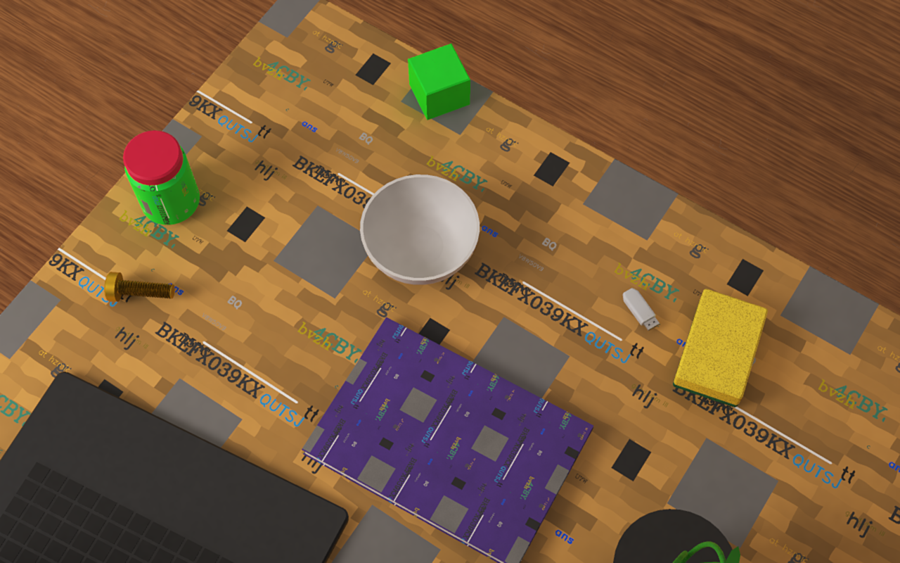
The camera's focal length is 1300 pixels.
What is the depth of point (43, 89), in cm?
241.6
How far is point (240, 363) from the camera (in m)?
1.317
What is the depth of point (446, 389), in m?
1.288
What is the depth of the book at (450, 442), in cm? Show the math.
Actual size ≈ 23.6 cm
Edges: (343, 384), (554, 498)
Size in the image = √((554 - 343)² + (498 - 384)²) = 240 px
Distance = focal length · actual size / size in the image = 1300 · 23.6 / 240 = 127.8 cm
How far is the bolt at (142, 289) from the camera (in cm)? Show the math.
Actual size ≈ 7.1 cm
Edges: (104, 285), (174, 293)
Size in the image = √((174 - 104)² + (293 - 285)²) = 70 px
Distance = focal length · actual size / size in the image = 1300 · 7.1 / 70 = 131.9 cm
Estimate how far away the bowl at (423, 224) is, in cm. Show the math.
Actual size ≈ 11.9 cm
Edges: (379, 269), (460, 188)
Size in the image = √((460 - 379)² + (269 - 188)²) = 115 px
Distance = focal length · actual size / size in the image = 1300 · 11.9 / 115 = 134.5 cm
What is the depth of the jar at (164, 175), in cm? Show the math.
Actual size ≈ 6.1 cm
Edges: (133, 190), (189, 164)
Size in the image = √((189 - 133)² + (190 - 164)²) = 62 px
Distance = focal length · actual size / size in the image = 1300 · 6.1 / 62 = 127.9 cm
